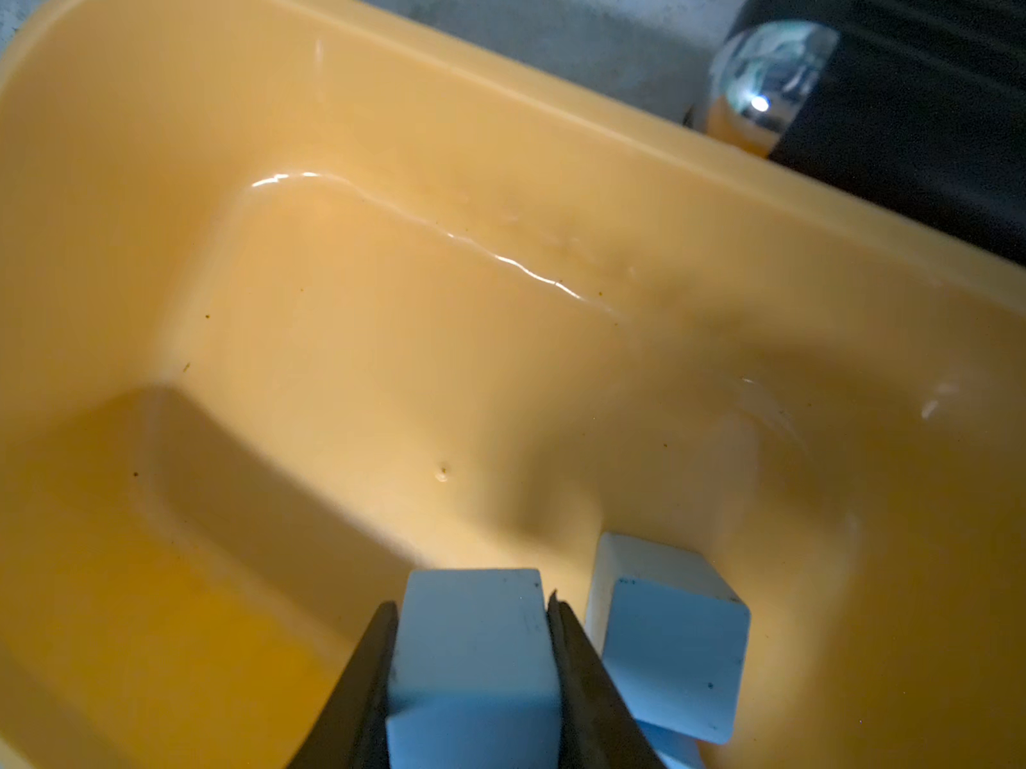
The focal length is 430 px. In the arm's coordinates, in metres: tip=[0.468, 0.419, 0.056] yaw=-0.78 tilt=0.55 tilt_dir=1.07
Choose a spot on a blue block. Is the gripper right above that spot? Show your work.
Blue block: pixel (476, 706)
Where the gripper would land: (469, 626)
Gap right in the picture ≈ 0.006 m
Gap up in the picture ≈ 0.004 m
Picture right, in the arm's axes = (cos(yaw), sin(yaw)) = (cos(-0.78), sin(-0.78)) = (0.711, -0.703)
Picture up, in the arm's axes = (-sin(yaw), cos(yaw)) = (0.703, 0.711)
Move = gap right × picture right + gap up × picture up = 0.006 × (0.711, -0.703) + 0.004 × (0.703, 0.711) = (0.007, -0.001) m
Target = tip + move = (0.468, 0.419) + (0.007, -0.001) = (0.475, 0.418) m
Distance to move = √(0.007² + (-0.001)²) = 0.007 m
Lined up (within 0.02 m)? 0.007 < 0.02, so yes
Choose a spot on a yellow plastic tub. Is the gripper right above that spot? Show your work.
Yellow plastic tub: pixel (343, 311)
Where the gripper would land: (469, 626)
Gap right in the picture ≈ -0.050 m
Gap up in the picture ≈ 0.075 m
Picture right, in the arm's axes = (cos(yaw), sin(yaw)) = (cos(-0.78), sin(-0.78)) = (0.711, -0.703)
Picture up, in the arm's axes = (-sin(yaw), cos(yaw)) = (0.703, 0.711)
Move = gap right × picture right + gap up × picture up = -0.050 × (0.711, -0.703) + 0.075 × (0.703, 0.711) = (0.017, 0.088) m
Target = tip + move = (0.468, 0.419) + (0.017, 0.088) = (0.485, 0.507) m
Distance to move = √(0.017² + 0.088²) = 0.090 m
Lined up (within 0.02 m)? 0.090 ≥ 0.02, so no
